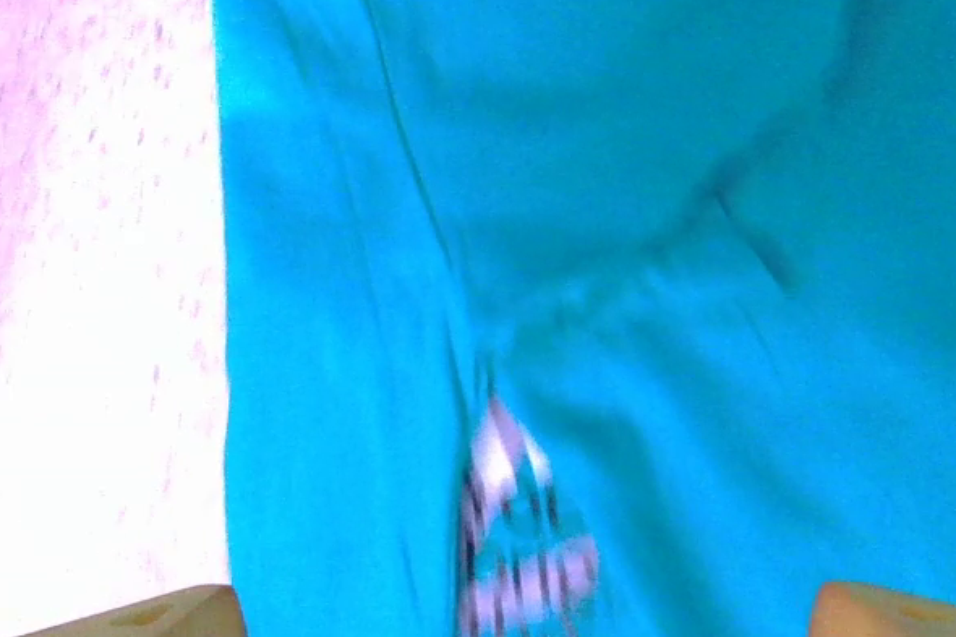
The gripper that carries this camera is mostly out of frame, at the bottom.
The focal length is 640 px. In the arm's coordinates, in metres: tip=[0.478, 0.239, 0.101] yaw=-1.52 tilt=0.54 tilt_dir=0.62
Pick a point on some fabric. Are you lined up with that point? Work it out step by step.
Fabric: at (655, 216)
Spot straight below the gripper: (615, 510)
Error right in the picture ≈ 0.010 m
Error up in the picture ≈ 0.077 m
Picture right, in the arm's axes = (cos(yaw), sin(yaw)) = (cos(-1.52), sin(-1.52)) = (0.051, -0.999)
Picture up, in the arm's axes = (-sin(yaw), cos(yaw)) = (0.999, 0.051)
Move = error right × picture right + error up × picture up = 0.010 × (0.051, -0.999) + 0.077 × (0.999, 0.051) = (0.077, -0.006) m
Goal = tip + move = (0.478, 0.239) + (0.077, -0.006) = (0.555, 0.233) m
Distance to move = √(0.077² + (-0.006)²) = 0.077 m
Lined up (within 0.02 m)? 0.077 ≥ 0.02, so no
